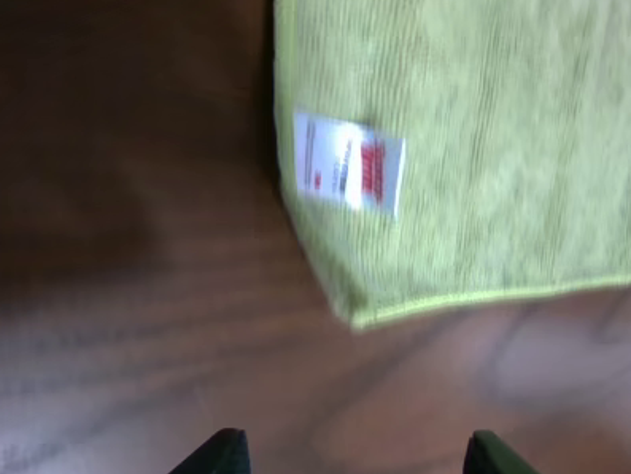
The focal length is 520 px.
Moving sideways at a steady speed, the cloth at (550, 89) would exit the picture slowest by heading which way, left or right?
left
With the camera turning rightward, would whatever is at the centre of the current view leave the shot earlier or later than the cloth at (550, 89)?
earlier
